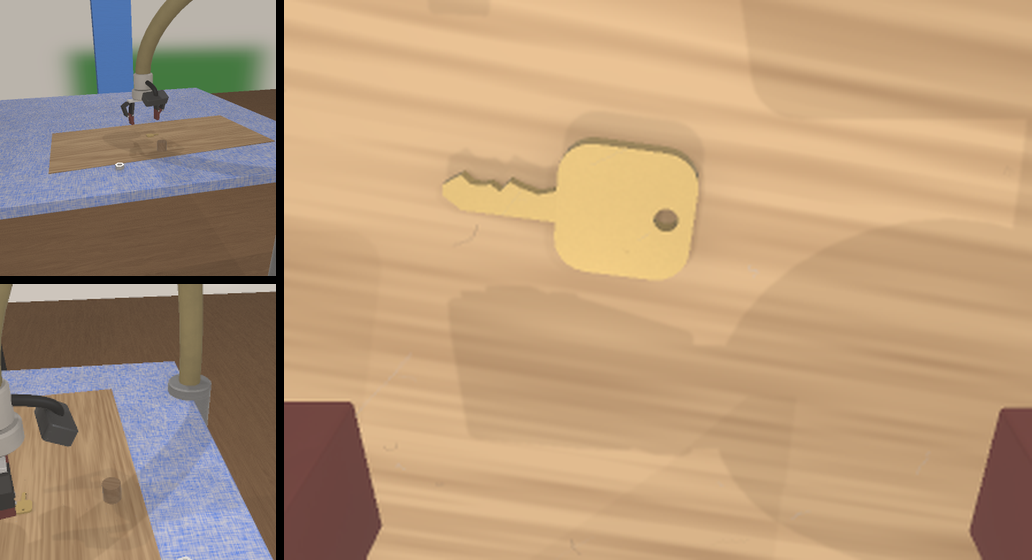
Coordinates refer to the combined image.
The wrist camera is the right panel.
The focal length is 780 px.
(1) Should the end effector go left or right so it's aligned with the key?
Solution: left
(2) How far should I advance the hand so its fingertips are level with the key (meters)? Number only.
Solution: 0.041
